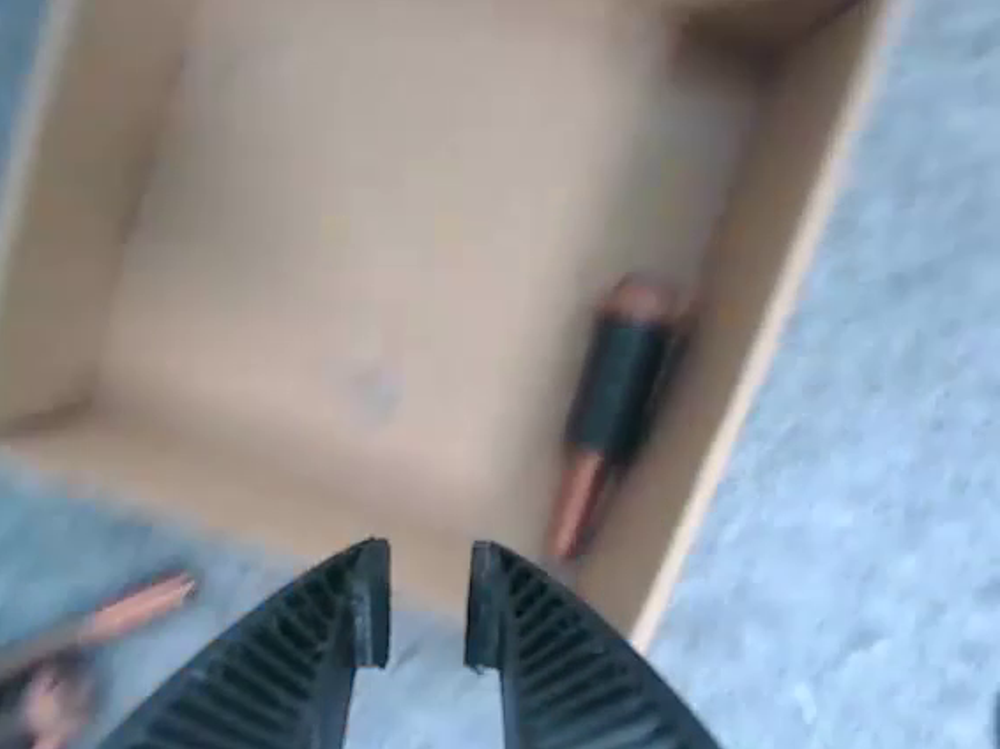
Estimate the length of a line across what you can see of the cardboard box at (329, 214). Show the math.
Actual size ~ 15.2 cm
Edge pixels: (17, 136), (779, 328)
Apparent size = sqrt((779 - 17)**2 + (328 - 136)**2) = 786 px
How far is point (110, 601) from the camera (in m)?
0.218
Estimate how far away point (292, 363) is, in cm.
20.8
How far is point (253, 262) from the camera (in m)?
0.204
